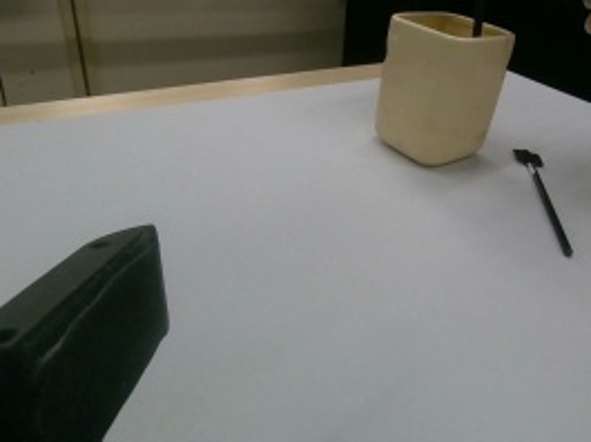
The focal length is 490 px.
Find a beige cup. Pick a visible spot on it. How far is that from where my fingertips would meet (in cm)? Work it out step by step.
Where the fingertips would meet: at (387, 242), depth ≈ 11.4 cm
Beige cup: at (444, 65), depth ≈ 36.7 cm
Forward = object depth - fingertip depth = 36.7 - 11.4 = 25.3 cm
Right of the fingertips ≈ 6.5 cm
Down from the fingertips ≈ -11.7 cm
Total distance = √(forward² + right² + down²) = √(25.3² + 6.5² + (-11.7)²) = 28.6 cm
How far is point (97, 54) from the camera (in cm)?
138.3
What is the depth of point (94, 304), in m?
0.069
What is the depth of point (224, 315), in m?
0.246
